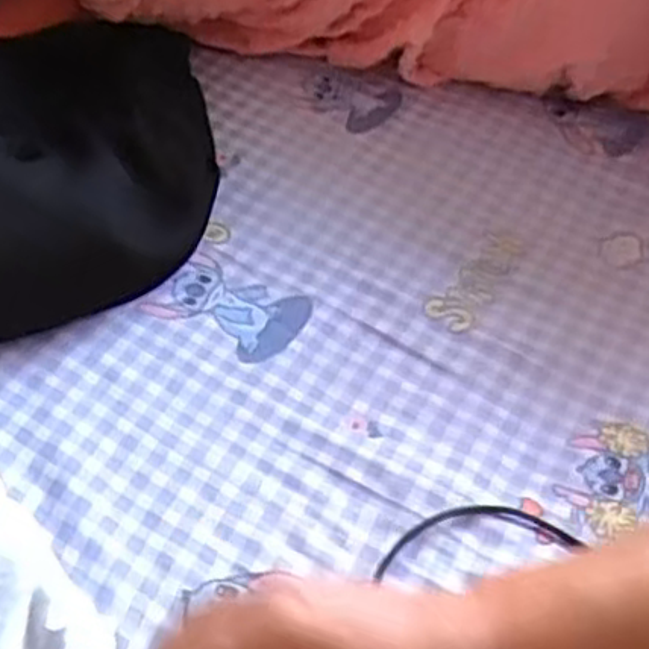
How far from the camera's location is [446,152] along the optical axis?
3.025ft

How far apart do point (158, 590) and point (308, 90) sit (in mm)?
553

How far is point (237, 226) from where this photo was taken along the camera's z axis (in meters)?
0.826

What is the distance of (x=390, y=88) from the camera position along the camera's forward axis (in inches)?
38.83

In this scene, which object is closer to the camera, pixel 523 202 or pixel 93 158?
pixel 93 158

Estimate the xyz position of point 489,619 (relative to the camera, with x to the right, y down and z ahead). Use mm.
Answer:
(58, 105, 370)

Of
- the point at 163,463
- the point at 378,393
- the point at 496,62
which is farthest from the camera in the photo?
the point at 496,62

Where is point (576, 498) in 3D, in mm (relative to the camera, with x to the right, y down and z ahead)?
(163, 113, 678)

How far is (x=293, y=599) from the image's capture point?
36.3 cm

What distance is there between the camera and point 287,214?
835mm

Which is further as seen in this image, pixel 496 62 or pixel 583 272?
pixel 496 62

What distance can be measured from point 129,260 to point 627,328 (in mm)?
388

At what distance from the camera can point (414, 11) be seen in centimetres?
94.9

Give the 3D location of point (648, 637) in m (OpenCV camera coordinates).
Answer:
(0.114, 0.111, 0.372)

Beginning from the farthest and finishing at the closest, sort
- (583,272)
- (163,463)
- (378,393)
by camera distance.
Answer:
(583,272) > (378,393) > (163,463)

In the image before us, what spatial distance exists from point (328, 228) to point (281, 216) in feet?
0.132

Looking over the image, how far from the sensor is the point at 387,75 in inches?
39.03

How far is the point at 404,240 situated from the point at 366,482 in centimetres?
25.6

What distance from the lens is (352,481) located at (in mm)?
654

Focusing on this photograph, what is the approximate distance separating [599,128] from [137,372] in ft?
1.773

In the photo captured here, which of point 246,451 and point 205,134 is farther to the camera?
point 205,134

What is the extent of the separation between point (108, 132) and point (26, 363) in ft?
0.699

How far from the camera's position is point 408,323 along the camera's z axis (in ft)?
2.526
